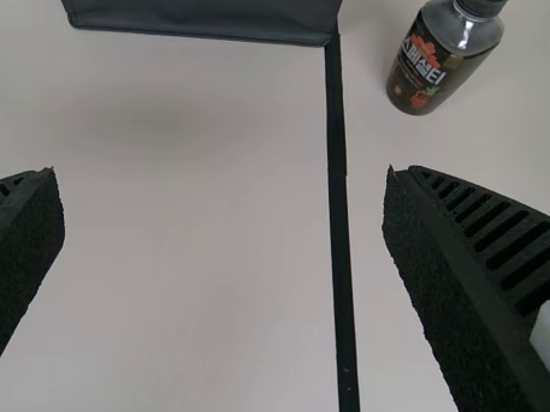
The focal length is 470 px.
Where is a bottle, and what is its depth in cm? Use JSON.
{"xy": [457, 28], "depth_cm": 39.3}
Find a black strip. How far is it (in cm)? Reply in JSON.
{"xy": [335, 106], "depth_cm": 50.5}
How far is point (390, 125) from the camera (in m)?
0.500
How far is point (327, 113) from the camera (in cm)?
50.1
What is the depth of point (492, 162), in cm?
49.0
